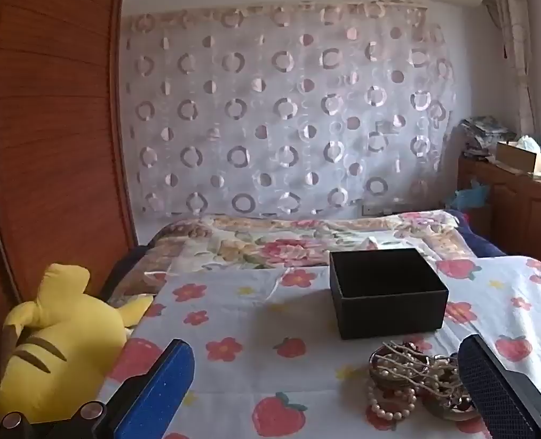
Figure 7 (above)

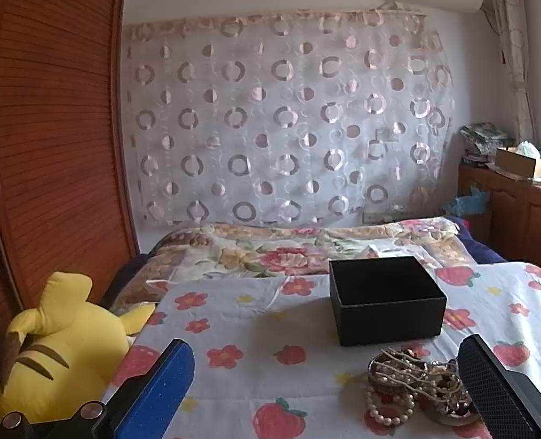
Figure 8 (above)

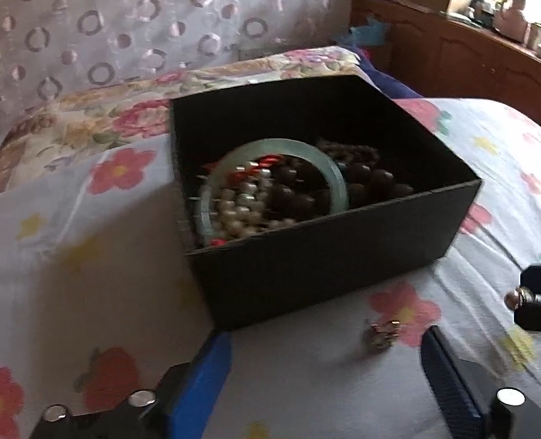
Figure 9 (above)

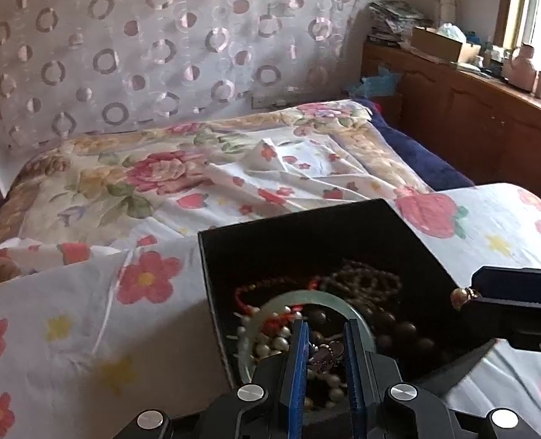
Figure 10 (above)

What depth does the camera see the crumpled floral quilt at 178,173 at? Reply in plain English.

Its depth is about 90 centimeters.

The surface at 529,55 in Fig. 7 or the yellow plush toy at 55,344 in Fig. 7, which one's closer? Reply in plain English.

Looks like the yellow plush toy at 55,344 in Fig. 7.

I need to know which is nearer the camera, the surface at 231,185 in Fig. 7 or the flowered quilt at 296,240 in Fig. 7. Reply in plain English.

That would be the flowered quilt at 296,240 in Fig. 7.

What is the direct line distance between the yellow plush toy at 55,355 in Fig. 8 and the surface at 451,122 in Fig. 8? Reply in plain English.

Approximately 247 centimeters.

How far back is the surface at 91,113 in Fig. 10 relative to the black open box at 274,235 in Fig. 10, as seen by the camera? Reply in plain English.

Something like 140 centimeters.

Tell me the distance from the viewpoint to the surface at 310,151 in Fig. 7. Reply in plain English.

Its depth is about 213 centimeters.

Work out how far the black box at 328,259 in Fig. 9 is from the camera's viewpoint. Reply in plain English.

About 12 centimeters.

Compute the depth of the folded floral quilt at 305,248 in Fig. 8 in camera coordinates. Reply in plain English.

The depth is 133 centimeters.

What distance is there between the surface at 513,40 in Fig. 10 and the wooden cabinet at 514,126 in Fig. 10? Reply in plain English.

approx 77 centimeters

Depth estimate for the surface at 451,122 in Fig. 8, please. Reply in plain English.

202 centimeters or so.

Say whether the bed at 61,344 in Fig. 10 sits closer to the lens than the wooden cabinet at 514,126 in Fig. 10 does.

Yes

